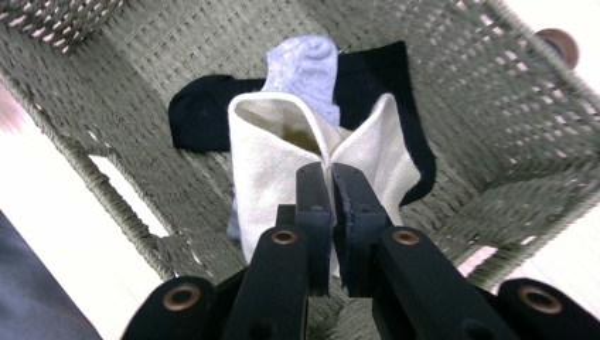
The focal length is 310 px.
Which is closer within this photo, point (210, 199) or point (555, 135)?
point (555, 135)

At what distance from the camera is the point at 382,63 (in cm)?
28.8

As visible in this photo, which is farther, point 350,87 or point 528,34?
point 350,87

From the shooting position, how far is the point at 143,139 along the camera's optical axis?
0.309 meters

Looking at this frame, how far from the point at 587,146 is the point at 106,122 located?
37.3cm

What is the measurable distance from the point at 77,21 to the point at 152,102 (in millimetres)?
99

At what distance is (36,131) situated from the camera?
32.0 centimetres

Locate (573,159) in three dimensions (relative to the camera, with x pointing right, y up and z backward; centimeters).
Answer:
(18.7, 0.7, -20.8)

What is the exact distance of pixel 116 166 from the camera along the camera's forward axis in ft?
0.784

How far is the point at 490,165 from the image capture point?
283 millimetres

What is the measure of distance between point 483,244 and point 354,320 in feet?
0.380

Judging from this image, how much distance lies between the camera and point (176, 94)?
0.964 feet

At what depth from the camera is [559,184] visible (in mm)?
199

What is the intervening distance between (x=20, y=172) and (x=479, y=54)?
1.443 feet

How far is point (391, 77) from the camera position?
0.290 metres

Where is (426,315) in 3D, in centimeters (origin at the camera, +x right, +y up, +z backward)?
(2.1, -2.4, -5.0)

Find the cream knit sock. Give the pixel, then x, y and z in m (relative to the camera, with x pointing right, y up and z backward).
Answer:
[273,152], at (-0.010, 0.007, -0.118)

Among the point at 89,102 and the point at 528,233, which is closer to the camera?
the point at 528,233
